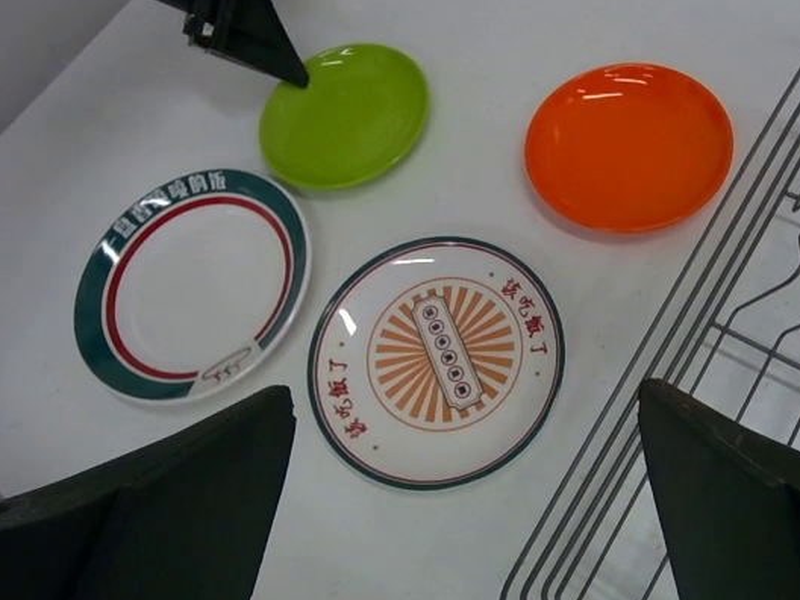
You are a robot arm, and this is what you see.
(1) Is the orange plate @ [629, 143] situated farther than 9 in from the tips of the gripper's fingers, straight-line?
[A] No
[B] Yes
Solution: [B] Yes
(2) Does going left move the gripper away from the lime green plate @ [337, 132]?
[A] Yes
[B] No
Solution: [B] No
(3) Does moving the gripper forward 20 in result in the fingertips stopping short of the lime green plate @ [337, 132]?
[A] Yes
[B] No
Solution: [B] No
